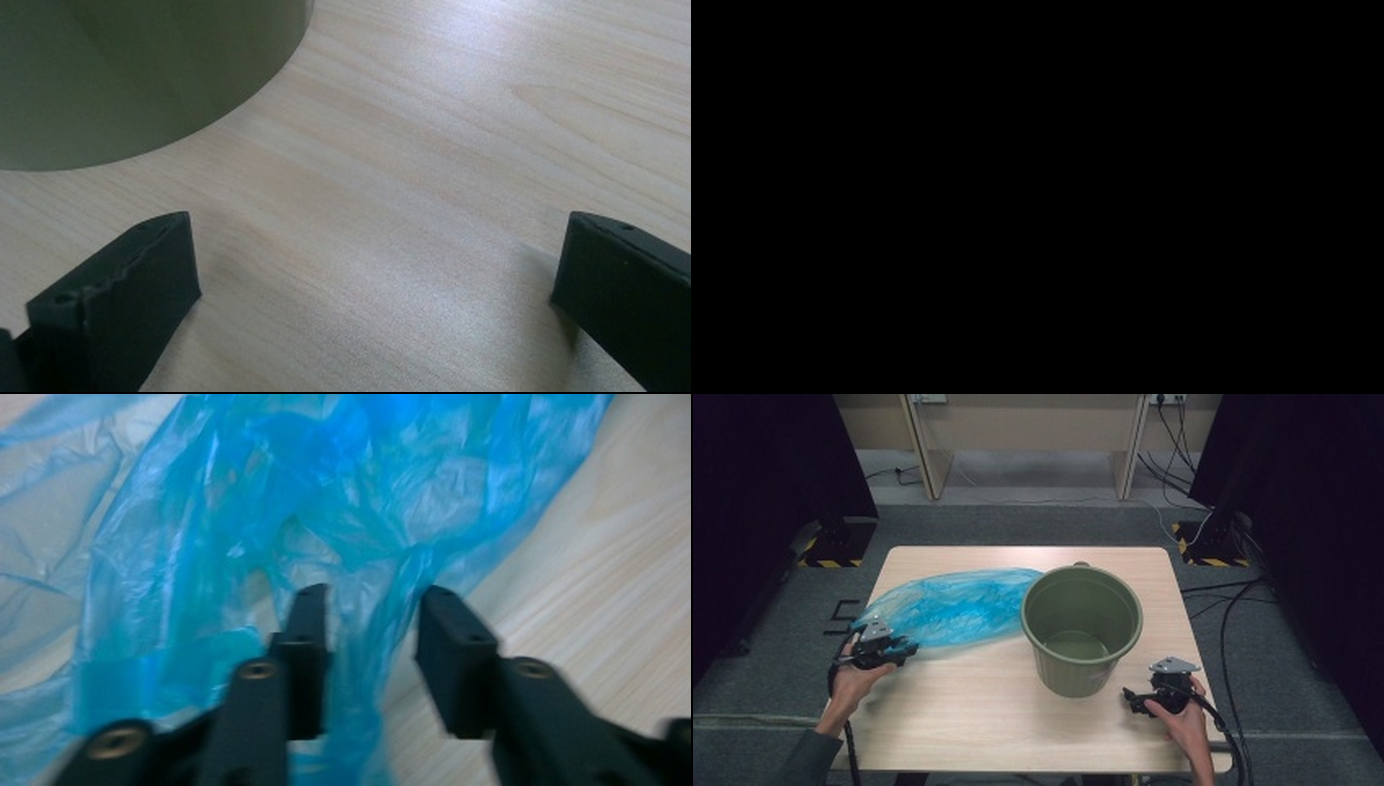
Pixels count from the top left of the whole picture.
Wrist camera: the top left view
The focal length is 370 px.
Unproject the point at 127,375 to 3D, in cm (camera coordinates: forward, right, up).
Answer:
(6.0, -3.6, -3.0)

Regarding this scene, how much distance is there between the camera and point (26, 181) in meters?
0.114

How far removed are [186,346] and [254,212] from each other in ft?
0.132

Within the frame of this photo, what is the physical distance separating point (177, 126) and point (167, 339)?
0.070 metres

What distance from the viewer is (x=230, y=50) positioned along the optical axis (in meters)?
0.110

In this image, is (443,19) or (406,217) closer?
(406,217)

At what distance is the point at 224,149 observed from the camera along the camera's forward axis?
120mm

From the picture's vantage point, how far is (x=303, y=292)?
10.0 cm

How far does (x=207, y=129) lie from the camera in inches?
4.88

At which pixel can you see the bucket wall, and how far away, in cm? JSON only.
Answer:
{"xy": [134, 68], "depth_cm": 9.5}

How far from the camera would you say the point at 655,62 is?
14.0 cm

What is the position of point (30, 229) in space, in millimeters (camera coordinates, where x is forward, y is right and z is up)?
(107, -93, -10)

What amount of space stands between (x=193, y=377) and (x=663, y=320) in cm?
9.7

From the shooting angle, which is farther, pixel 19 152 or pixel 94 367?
pixel 19 152

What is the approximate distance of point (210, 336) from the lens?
0.095 m

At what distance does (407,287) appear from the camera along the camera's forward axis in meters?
0.101

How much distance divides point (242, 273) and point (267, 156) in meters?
0.039
